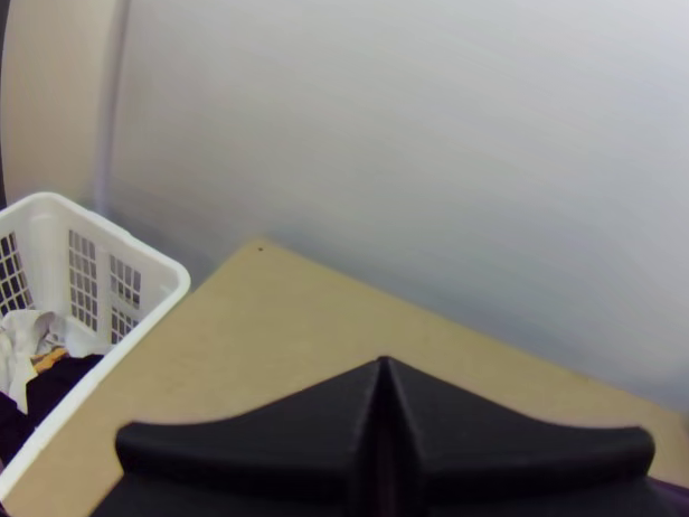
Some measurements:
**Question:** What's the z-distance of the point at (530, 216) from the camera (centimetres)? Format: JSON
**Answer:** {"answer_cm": 53.1}

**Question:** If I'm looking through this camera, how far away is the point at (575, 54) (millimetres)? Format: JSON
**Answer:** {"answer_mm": 403}

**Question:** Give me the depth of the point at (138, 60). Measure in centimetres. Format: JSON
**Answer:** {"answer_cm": 58.3}

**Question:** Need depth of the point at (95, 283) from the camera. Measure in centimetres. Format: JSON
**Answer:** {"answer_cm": 58.5}

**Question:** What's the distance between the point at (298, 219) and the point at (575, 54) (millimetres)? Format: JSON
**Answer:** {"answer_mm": 505}

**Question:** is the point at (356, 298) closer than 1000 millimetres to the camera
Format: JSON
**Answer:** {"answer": true}

